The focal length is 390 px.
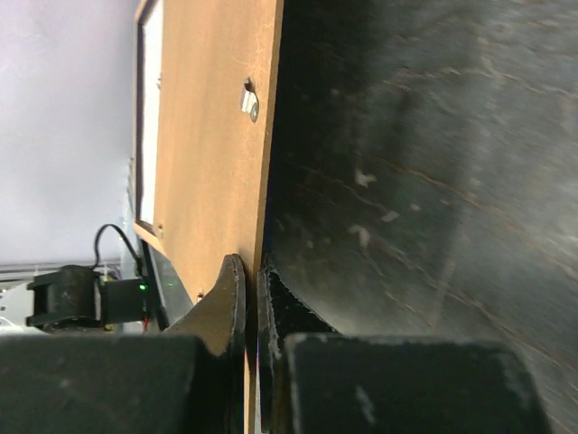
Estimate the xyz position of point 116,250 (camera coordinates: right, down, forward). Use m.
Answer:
(-0.401, 0.078, 0.873)

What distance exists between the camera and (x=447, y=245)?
135mm

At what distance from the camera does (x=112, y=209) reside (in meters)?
0.803

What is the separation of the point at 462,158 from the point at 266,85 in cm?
6.7

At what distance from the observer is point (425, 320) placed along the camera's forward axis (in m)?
0.143

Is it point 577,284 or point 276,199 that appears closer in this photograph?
point 577,284

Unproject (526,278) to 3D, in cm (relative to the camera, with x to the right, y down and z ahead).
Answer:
(6.5, 1.7, 11.3)

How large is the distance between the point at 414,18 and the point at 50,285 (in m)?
0.512

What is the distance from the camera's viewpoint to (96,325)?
49.4cm

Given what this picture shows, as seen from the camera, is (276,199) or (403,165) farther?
(276,199)

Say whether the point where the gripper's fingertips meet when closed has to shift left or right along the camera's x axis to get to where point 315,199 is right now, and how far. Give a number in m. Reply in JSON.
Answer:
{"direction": "right", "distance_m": 0.027}

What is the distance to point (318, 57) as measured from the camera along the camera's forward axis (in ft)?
0.649

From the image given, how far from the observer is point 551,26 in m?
0.107

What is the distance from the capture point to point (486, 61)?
0.122 m

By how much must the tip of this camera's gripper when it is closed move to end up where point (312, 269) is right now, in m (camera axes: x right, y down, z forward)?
(0.025, 0.010, 0.057)

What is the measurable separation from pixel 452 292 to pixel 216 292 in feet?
0.263

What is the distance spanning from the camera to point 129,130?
2.321ft

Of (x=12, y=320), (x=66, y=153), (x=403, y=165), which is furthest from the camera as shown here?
(x=66, y=153)

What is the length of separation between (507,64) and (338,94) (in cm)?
7.9

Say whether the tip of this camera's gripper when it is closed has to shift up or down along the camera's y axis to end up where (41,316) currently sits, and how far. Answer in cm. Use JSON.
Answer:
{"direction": "down", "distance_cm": 10.6}

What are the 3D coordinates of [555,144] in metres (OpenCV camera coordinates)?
(0.069, -0.019, 0.106)

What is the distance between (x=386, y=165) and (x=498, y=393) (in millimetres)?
132

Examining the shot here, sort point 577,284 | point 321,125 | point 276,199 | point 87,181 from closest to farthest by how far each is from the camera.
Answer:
point 577,284 → point 321,125 → point 276,199 → point 87,181

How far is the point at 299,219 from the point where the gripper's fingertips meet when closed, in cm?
7.1

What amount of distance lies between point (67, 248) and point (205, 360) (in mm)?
914

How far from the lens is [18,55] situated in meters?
0.558

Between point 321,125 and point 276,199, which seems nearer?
point 321,125
